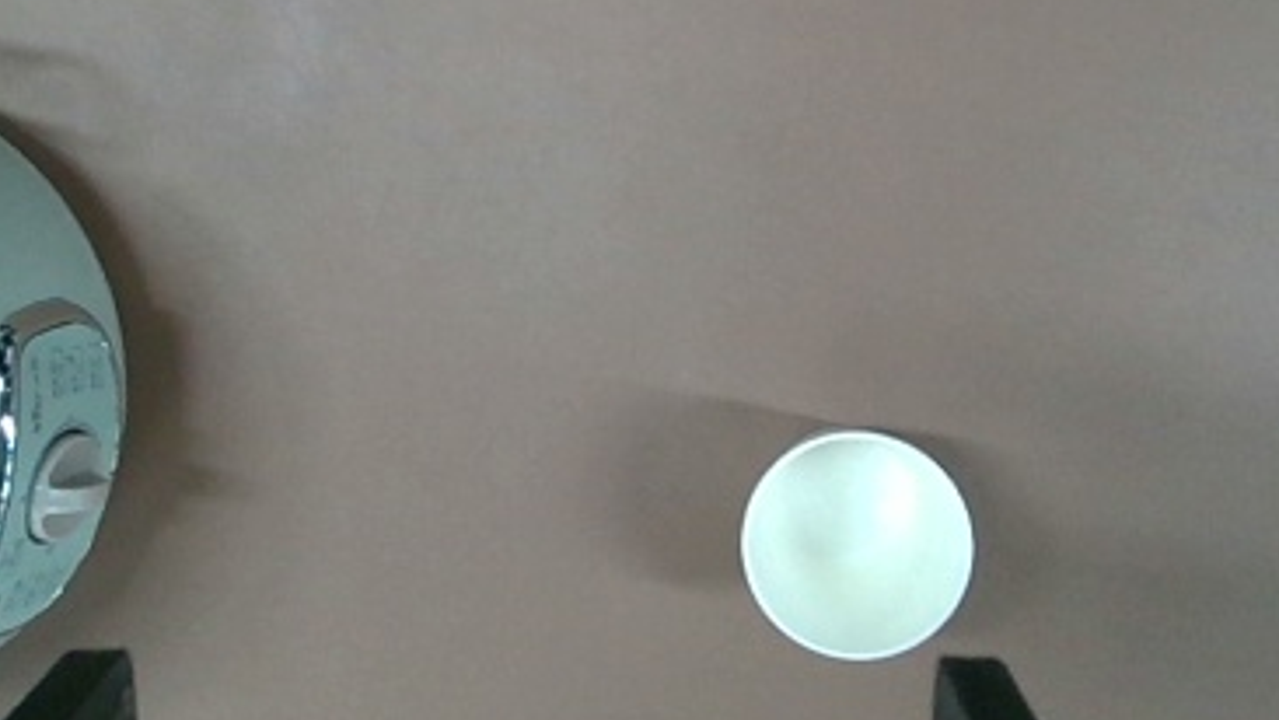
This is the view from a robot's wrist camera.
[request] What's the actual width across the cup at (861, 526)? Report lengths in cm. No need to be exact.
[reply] 8
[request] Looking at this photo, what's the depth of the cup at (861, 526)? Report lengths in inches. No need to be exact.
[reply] 19
